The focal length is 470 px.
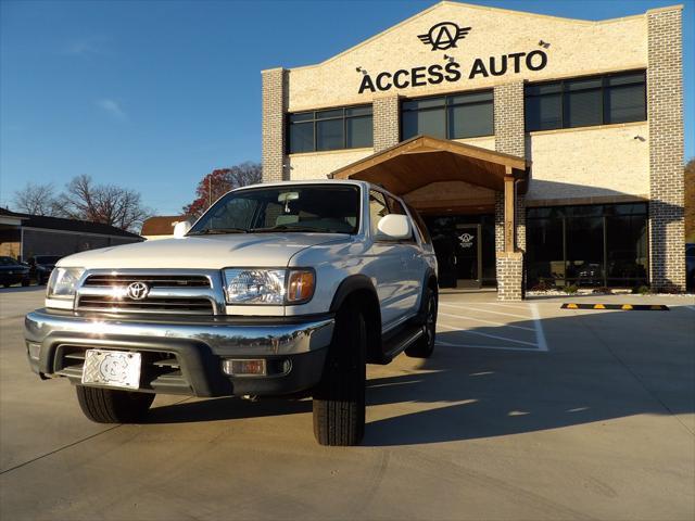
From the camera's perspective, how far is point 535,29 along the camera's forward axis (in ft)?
49.6

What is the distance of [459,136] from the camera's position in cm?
1592

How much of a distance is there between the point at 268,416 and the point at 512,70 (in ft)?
49.2

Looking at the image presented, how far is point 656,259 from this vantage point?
13977 millimetres

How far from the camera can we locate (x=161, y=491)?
2.57 meters

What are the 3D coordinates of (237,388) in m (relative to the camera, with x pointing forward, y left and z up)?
(2.43, 0.57, -0.66)

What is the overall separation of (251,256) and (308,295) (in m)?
0.38

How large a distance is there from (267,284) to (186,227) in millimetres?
1954

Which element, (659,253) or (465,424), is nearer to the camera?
(465,424)

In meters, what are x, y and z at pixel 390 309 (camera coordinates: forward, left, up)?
(3.99, -0.36, -0.42)

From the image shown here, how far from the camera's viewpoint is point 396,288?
4176 mm

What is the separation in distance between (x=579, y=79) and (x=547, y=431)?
14.5 m

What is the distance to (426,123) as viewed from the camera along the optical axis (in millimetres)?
16281

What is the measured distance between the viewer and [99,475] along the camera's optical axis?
9.02ft

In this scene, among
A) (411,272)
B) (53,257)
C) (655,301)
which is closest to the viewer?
(411,272)

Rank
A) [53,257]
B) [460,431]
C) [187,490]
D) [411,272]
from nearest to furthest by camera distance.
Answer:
1. [187,490]
2. [460,431]
3. [411,272]
4. [53,257]

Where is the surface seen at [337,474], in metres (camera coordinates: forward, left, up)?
(2.70, 0.06, -1.23)

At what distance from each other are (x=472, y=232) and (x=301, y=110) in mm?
7878

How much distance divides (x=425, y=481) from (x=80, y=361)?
81.9 inches

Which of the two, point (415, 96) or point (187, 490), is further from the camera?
point (415, 96)

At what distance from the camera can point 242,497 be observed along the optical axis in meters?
2.48

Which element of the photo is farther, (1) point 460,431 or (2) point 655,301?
(2) point 655,301

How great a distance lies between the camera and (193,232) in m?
3.99
